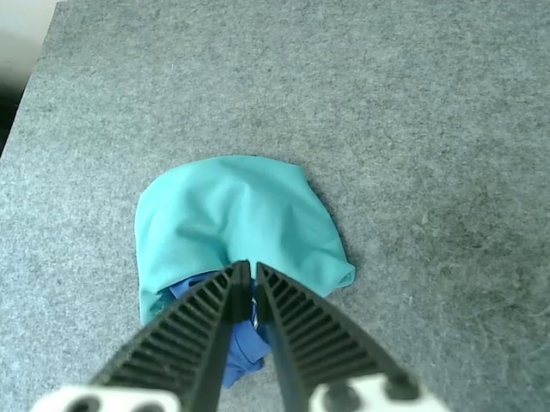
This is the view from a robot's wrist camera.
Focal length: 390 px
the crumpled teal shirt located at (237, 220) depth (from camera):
297mm
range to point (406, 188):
339mm
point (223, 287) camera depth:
122mm
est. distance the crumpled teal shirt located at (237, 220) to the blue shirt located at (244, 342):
90mm
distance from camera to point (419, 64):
375mm
